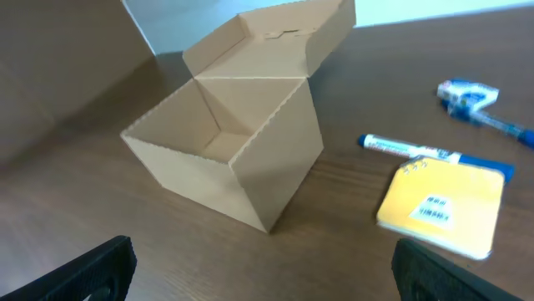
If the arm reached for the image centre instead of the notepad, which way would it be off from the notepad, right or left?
Left.
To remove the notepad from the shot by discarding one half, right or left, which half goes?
Right.
